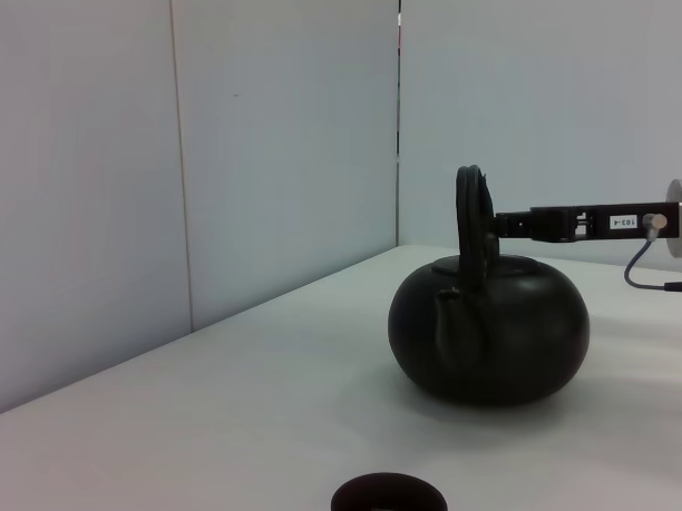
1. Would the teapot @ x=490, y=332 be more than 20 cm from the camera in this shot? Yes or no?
yes
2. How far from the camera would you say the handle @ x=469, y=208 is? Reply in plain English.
The handle @ x=469, y=208 sits about 42.4 cm away.
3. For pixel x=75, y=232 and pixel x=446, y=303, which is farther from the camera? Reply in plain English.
Pixel x=75, y=232 is the more distant one.
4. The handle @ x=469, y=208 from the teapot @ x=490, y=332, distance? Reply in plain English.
Looks like 7.7 cm.
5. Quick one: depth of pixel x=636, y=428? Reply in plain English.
Looks like 43.2 cm.
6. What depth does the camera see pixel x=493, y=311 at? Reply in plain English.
About 42.1 cm from the camera.
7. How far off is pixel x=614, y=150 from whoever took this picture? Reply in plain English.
Approximately 81.0 cm.
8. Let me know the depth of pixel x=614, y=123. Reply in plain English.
Estimated at 80.2 cm.
